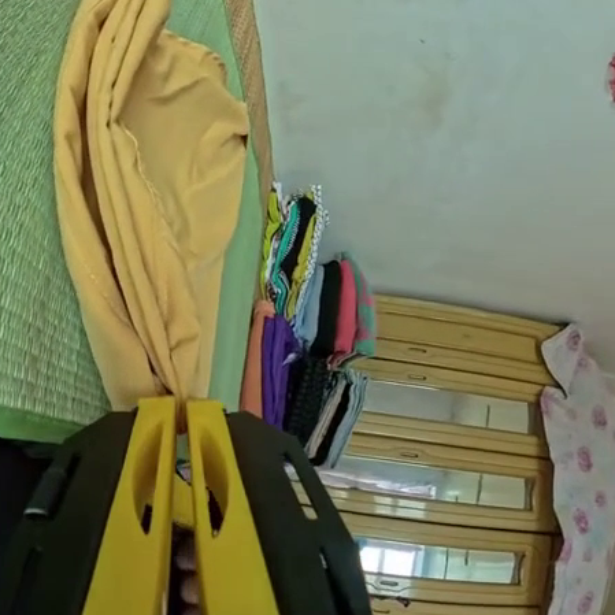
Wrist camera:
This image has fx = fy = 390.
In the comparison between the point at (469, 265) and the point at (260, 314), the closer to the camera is the point at (260, 314).
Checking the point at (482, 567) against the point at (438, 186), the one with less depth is the point at (438, 186).
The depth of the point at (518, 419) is 2.0m.
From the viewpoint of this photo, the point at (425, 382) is 2.0m away.
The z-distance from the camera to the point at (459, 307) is 2.2m.
